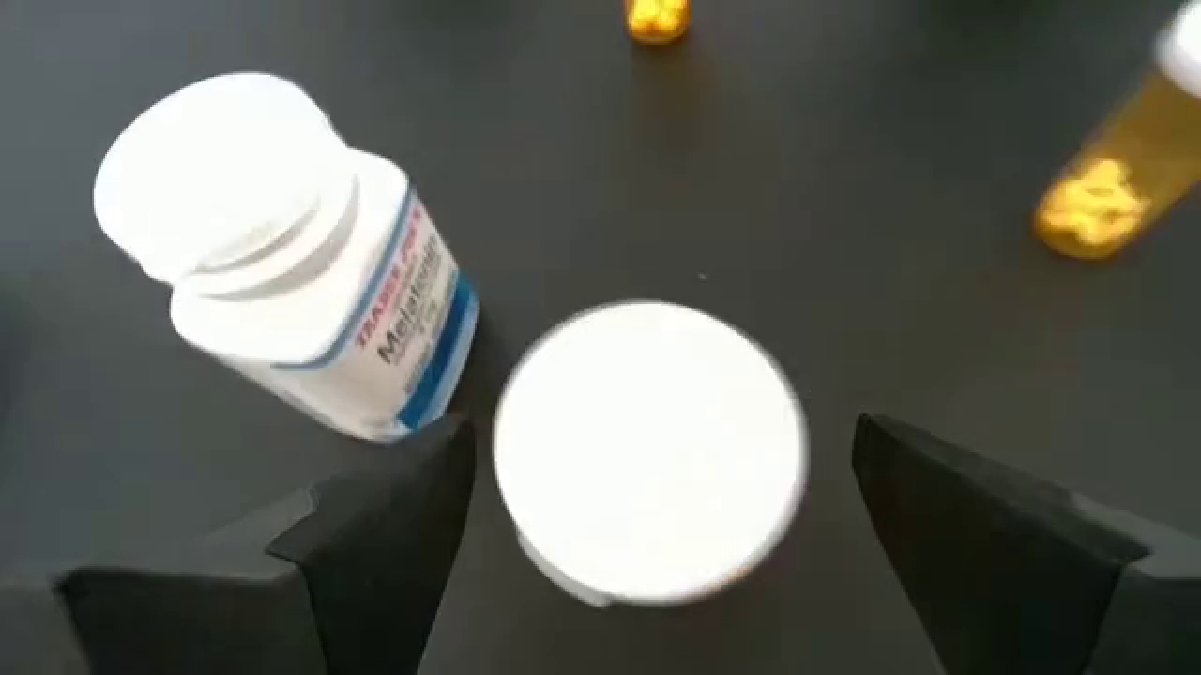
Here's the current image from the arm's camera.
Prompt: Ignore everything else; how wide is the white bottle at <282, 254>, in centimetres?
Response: In reality, the white bottle at <282, 254> is 5 centimetres wide.

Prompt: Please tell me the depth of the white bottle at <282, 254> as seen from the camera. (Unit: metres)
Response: In this image, the depth of the white bottle at <282, 254> is roughly 0.10 metres.

